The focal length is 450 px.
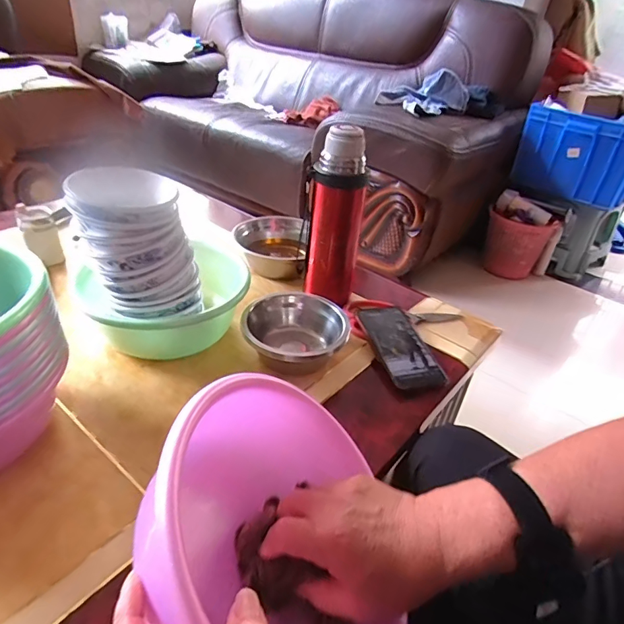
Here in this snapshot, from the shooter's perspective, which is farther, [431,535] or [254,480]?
[254,480]

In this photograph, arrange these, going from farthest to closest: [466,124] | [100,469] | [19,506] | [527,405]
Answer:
1. [466,124]
2. [527,405]
3. [100,469]
4. [19,506]

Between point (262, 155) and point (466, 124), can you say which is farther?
point (262, 155)

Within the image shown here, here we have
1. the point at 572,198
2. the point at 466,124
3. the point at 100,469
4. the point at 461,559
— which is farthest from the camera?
the point at 572,198

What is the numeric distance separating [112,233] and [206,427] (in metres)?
0.241

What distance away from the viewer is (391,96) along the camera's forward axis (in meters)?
1.854

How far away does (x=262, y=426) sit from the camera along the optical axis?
376 mm

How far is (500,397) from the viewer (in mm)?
1310

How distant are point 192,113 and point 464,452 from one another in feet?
8.290

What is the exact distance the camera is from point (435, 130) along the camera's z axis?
1523 mm

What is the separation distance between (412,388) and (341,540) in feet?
0.966

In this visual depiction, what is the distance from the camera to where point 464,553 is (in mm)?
292

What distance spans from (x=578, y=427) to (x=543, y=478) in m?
1.211

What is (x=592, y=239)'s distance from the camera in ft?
6.651

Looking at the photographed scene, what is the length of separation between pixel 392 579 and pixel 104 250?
1.348ft

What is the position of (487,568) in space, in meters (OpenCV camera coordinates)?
(0.115, 0.167, 0.291)

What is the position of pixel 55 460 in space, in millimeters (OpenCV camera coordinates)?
(-251, 145, 438)

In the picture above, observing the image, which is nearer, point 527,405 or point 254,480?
point 254,480

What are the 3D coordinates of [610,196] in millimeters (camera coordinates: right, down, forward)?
(1217, -469, 1820)

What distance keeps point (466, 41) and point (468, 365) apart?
2325 millimetres

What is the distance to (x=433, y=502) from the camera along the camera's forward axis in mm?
318

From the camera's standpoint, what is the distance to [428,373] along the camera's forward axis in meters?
0.580

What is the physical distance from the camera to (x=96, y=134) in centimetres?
186.3
